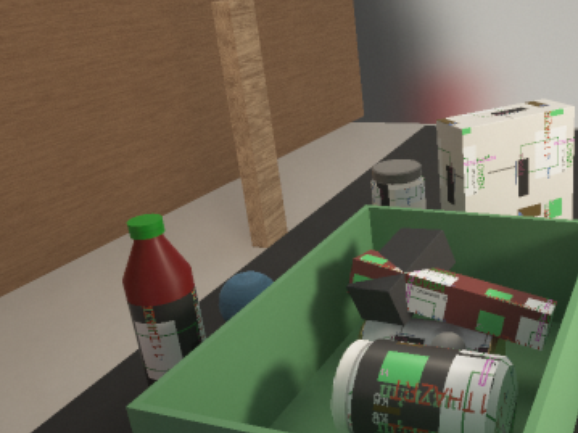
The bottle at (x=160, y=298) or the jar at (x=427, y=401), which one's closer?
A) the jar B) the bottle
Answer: A
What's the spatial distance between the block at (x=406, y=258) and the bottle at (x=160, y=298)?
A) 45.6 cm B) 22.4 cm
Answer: B
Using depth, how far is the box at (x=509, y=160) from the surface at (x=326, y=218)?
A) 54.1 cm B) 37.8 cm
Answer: B
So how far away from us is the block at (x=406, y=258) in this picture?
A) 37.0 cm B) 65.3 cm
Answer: B
